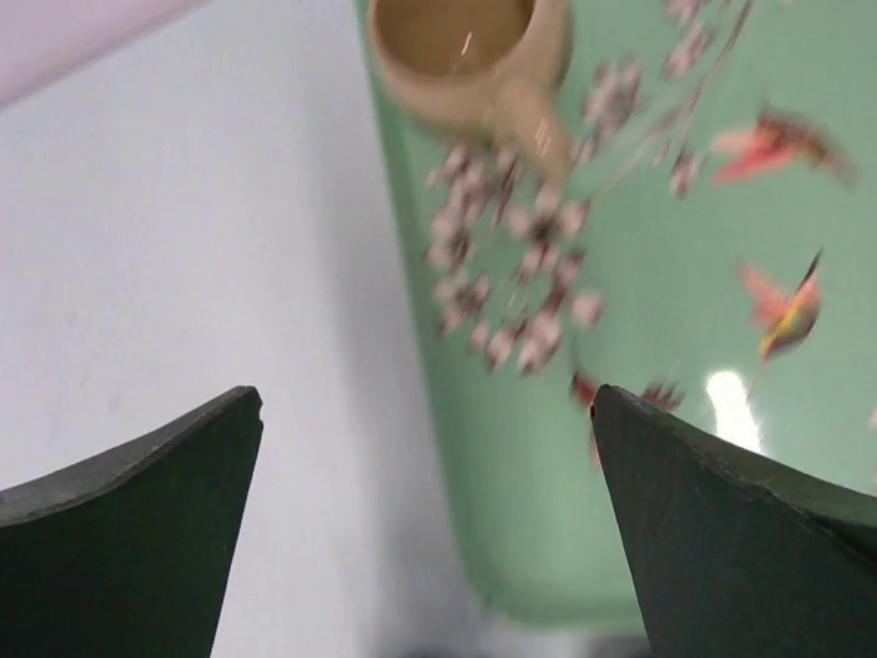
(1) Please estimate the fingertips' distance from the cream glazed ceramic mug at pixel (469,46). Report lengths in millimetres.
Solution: 266 millimetres
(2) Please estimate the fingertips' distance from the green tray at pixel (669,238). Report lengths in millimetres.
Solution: 223 millimetres
